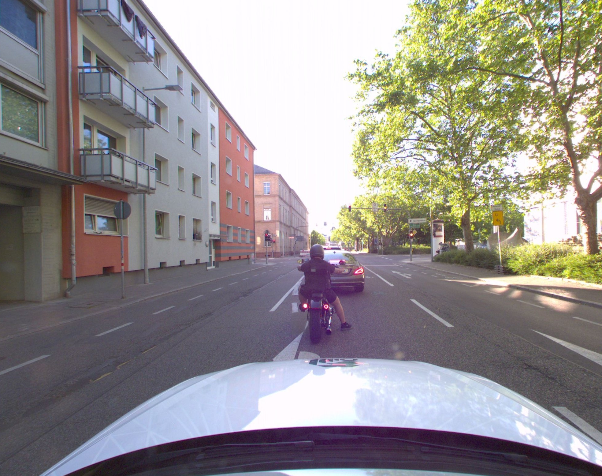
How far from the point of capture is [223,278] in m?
16.9

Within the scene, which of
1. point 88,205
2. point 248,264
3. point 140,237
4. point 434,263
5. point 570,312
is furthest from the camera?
point 248,264

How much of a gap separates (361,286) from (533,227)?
31.2m

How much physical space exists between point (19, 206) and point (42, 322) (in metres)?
4.34

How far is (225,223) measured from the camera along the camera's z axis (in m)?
24.0

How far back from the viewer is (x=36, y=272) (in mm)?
9722

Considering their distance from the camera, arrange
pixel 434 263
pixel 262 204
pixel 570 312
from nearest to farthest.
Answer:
1. pixel 570 312
2. pixel 434 263
3. pixel 262 204

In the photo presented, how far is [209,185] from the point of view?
70.5 feet

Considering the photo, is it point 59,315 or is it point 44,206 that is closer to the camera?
point 59,315

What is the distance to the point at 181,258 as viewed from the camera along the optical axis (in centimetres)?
1720

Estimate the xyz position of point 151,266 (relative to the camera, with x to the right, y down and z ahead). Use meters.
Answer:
(-6.86, 1.31, 14.58)

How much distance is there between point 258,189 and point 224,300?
41842mm

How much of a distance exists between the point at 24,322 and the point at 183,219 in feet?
35.6

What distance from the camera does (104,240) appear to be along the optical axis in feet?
38.7

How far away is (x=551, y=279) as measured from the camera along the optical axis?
10.8 metres

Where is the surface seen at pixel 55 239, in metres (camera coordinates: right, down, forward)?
(-7.57, 0.06, 10.08)

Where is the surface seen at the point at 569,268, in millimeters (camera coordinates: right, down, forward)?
(10121, 1128, 10178)

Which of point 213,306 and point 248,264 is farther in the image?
point 248,264

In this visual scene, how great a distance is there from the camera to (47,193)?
9.93m

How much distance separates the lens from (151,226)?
1468 centimetres

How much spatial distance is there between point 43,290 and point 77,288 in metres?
1.16

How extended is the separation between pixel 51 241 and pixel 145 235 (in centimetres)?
401

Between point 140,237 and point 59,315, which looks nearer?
point 59,315
